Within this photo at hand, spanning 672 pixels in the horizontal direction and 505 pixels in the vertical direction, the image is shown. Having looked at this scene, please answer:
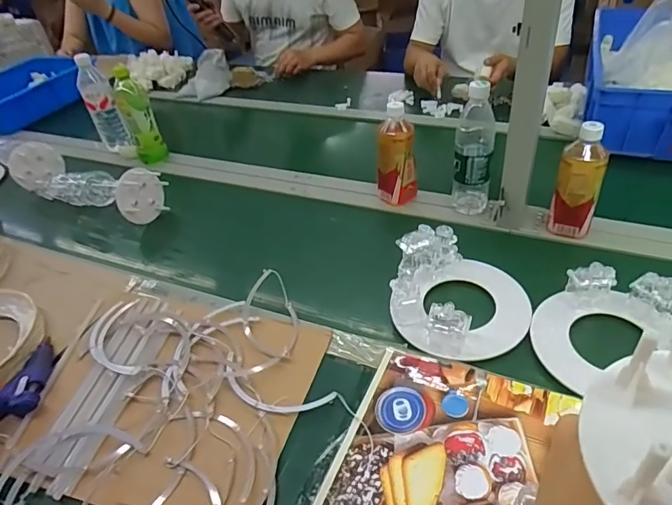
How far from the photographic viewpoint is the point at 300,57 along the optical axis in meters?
1.50

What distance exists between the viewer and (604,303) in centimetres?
60.8

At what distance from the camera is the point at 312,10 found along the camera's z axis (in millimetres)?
1554

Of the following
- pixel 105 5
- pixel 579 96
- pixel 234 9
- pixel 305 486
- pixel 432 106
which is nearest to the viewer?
pixel 305 486

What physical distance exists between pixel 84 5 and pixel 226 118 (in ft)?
2.84

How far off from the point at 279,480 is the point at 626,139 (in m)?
0.88

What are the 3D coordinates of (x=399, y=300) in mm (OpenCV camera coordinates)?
(89, 66, 629)

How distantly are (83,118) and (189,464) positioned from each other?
1.26m

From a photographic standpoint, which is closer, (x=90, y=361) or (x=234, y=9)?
(x=90, y=361)

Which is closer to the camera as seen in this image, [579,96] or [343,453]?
[343,453]

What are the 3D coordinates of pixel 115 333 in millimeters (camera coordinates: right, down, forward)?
(-312, 115, 673)

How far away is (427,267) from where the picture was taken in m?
0.66

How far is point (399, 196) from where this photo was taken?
851 mm

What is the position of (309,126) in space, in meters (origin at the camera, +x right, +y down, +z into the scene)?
(-0.104, -0.505, 1.863)

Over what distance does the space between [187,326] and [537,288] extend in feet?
1.90

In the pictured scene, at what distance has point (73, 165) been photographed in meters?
1.14

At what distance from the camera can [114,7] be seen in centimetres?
194.4

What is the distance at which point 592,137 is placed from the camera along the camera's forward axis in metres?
0.65

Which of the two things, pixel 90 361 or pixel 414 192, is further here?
pixel 414 192

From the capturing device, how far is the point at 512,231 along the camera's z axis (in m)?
0.77

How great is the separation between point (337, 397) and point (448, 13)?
4.129 feet

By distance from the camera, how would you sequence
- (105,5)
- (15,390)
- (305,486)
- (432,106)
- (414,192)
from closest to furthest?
(305,486) → (15,390) → (414,192) → (432,106) → (105,5)

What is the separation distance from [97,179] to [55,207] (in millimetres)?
145
